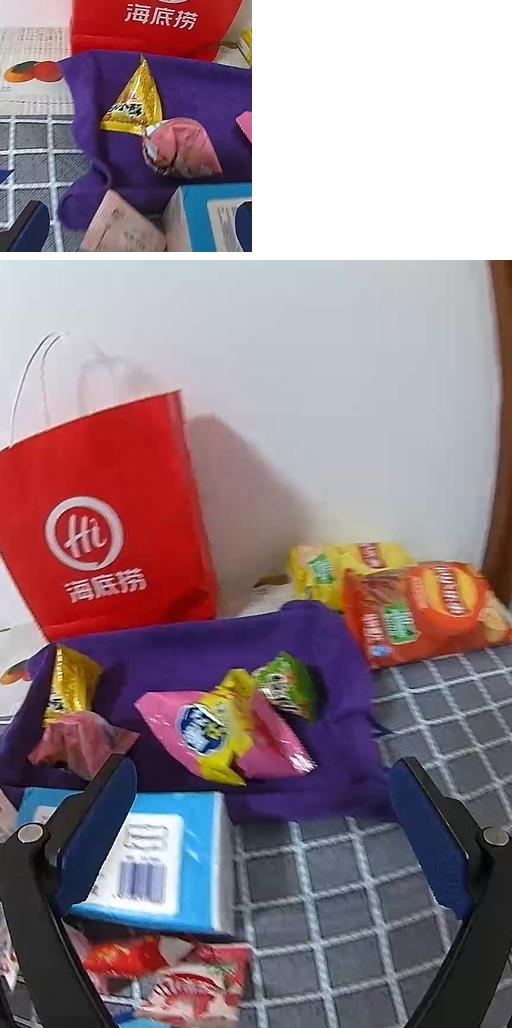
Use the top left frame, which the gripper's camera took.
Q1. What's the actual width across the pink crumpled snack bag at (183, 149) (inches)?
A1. 2.7 inches

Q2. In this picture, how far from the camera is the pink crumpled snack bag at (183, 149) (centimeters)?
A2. 26.3 centimeters

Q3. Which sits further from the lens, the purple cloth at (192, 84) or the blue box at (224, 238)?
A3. the purple cloth

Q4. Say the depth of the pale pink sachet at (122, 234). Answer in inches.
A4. 8.1 inches

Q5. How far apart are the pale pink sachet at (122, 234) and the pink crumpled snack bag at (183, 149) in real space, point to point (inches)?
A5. 4.0 inches

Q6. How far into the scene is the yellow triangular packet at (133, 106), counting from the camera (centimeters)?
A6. 29.5 centimeters

